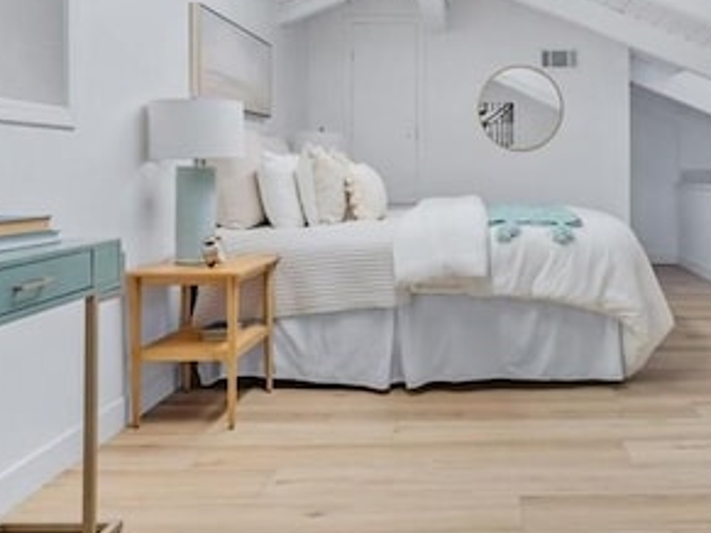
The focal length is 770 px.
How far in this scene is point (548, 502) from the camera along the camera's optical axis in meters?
2.25

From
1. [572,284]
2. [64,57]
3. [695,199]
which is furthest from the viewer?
[695,199]

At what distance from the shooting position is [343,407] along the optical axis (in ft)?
10.9

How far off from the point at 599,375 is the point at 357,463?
1259 millimetres

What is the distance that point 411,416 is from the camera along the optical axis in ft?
10.3

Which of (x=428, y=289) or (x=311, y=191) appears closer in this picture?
(x=428, y=289)

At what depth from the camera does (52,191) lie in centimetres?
268

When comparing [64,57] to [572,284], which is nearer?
[64,57]

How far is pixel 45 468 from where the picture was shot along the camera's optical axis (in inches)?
107

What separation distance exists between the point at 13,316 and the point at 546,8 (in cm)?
478

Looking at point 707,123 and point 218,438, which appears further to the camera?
point 707,123

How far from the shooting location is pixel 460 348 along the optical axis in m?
3.50

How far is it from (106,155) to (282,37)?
292cm

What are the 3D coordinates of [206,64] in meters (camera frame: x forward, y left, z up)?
(3.95, 0.72, 1.02)

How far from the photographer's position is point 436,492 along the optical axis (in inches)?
94.2

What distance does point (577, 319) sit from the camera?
3.38 metres

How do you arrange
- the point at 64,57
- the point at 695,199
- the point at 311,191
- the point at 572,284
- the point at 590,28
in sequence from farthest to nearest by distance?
the point at 695,199, the point at 590,28, the point at 311,191, the point at 572,284, the point at 64,57

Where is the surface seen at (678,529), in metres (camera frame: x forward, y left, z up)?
(2.01, -0.86, -0.70)

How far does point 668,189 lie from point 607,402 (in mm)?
4956

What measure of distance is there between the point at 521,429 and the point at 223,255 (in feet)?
4.77

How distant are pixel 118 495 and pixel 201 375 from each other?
119cm

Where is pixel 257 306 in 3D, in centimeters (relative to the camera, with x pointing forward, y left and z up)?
(369, 41, -17)

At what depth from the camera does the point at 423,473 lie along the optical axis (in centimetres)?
256
